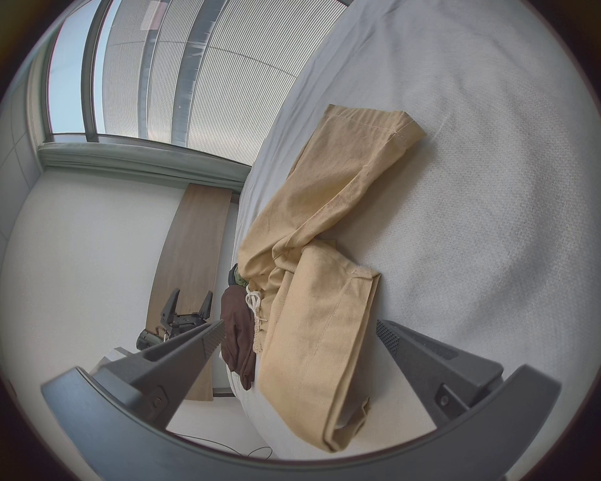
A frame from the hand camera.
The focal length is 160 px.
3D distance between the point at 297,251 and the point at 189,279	96.8 centimetres
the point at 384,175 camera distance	13.2 centimetres
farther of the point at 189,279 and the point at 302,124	The point at 189,279
